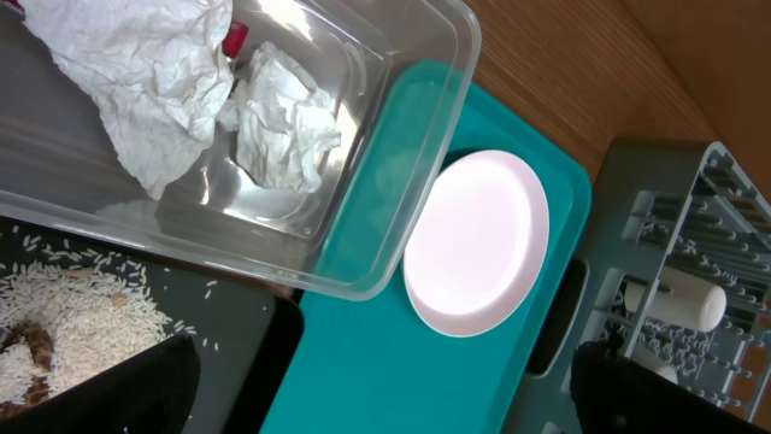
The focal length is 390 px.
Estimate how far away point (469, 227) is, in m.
0.400
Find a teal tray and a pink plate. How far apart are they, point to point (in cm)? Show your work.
Teal tray: at (383, 377), depth ≈ 37.9 cm
Pink plate: at (475, 252), depth ≈ 41.0 cm
Gap across the image ≈ 15.3 cm
Depth gap = 41.0 - 37.9 = 3.1 cm
Distance = sqrt(gap across the image^2 + depth gap^2) = sqrt(15.3^2 + 3.1^2) = 15.6 cm
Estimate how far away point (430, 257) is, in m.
0.381
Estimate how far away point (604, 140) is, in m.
0.490
